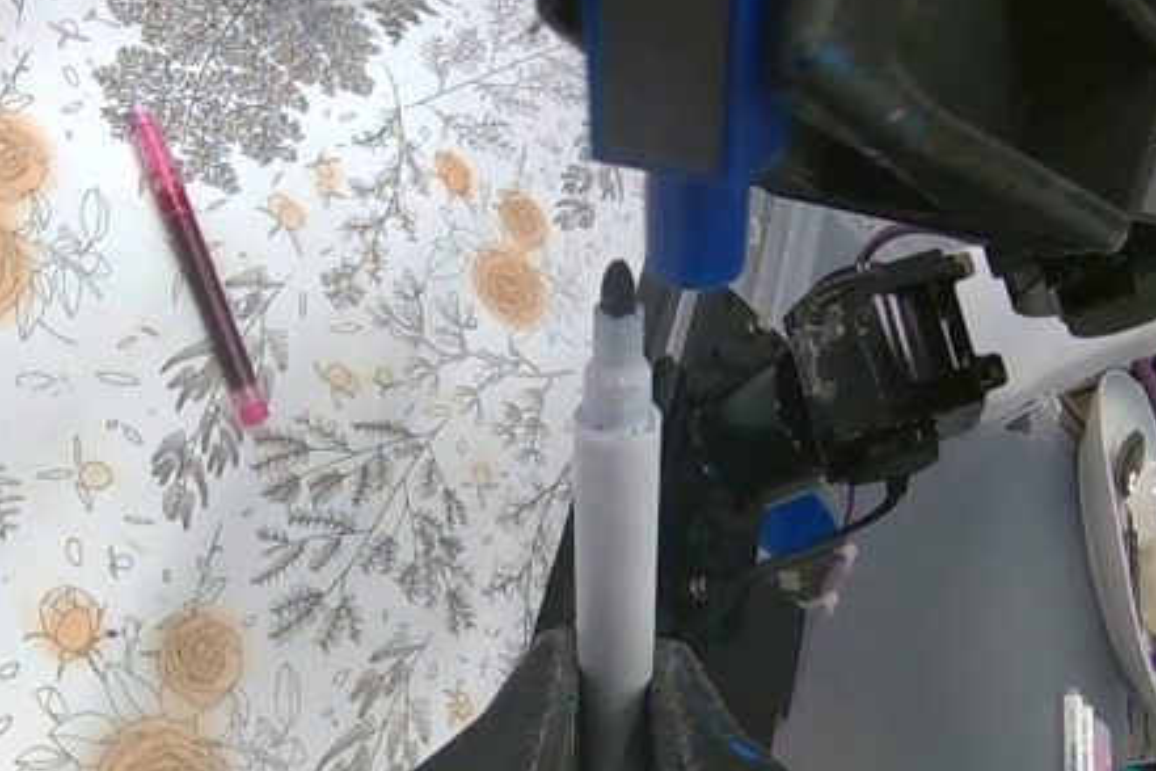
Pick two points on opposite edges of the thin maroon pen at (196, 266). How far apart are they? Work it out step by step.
True size ~ 12.2 cm
Opposite edges: (134, 106), (258, 423)
Size in pixels = sqrt((258 - 134)**2 + (423 - 106)**2) = 340 px
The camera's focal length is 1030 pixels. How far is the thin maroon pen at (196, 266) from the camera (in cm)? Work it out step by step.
Distance = focal length * true size / size in pixels = 1030 * 12.2 / 340 = 37.0 cm
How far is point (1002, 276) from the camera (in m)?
0.28
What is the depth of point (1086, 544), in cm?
82.1
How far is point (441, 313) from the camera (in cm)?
43.1
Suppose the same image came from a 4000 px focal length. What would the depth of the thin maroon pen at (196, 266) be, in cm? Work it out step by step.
Distance = focal length * true size / size in pixels = 4000 * 12.2 / 340 = 143.5 cm
